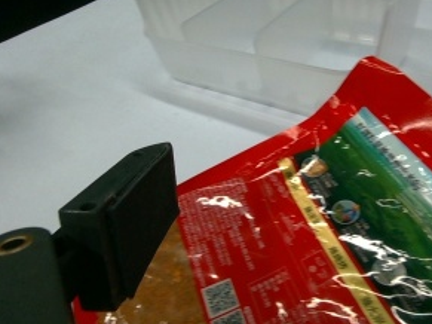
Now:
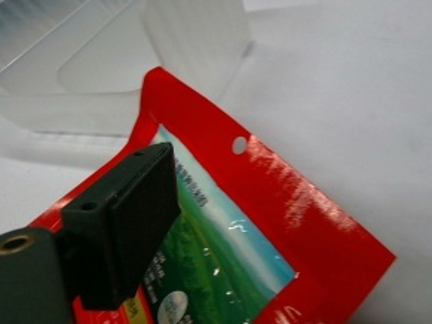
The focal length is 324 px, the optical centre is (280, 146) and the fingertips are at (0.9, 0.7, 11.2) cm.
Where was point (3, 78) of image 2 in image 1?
[188, 23]
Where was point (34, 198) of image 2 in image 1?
[189, 140]
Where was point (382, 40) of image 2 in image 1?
out of view
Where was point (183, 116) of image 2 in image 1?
[397, 106]
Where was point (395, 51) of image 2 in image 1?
out of view
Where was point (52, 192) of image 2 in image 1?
[208, 139]
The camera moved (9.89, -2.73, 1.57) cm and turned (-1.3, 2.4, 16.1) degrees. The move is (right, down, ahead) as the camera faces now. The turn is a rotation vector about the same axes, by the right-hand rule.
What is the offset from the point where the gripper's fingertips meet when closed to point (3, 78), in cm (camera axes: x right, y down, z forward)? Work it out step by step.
In image 1: (188, 23)
Lens distortion: small
Corrected for the turn = (188, 23) rotated by (1.3, -2.4, -16.1) degrees = (140, 46)
Shift in x = 140 - 3 = 137 px
Pixels from centre = 140 - 280 = -140 px
Depth = (focal length · move right - pixels from centre · move ahead) / shift = (324 · 9.89 - (-140) · 1.57) / 137 = (3204.36 - (-219.8)) / 137 = 3424.16 / 137 = 25.0 cm
Right of the camera ≈ -21.6 cm
Down from the camera ≈ -5.4 cm
From the fingertips = (right, down, depth) - fingertips = (-21.6, -5.4, 25.0) - (0.9, 0.7, 11.2) = (-22.5, -6.1, 13.8) cm
Would the fingertips close on that exact spot? no
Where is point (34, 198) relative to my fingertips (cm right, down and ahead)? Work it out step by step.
In image 1: (189, 140)
Lens distortion: small
Corrected for the turn = (189, 140) rotated by (1.3, -2.4, -16.1) degrees = (175, 160)
Shift in x = 175 - 34 = 141 px
Pixels from centre = 175 - 280 = -105 px
Depth = (focal length · move right - pixels from centre · move ahead) / shift = (324 · 9.89 - (-105) · 1.57) / 141 = (3204.36 - (-164.85)) / 141 = 3369.21 / 141 = 23.9 cm
Right of the camera = (x - centre x) · depth / focal length = (34 - 280) · 23.9 / 324 = -18.1 cm
Down from the camera = (y - centre y) · depth / focal length = (198 - 146) · 23.9 / 324 = 3.8 cm
From the fingertips = (right, down, depth) - fingertips = (-18.1, 3.8, 23.9) - (0.9, 0.7, 11.2) = (-19.0, 3.1, 12.7) cm
Would the fingertips close on that exact spot? no
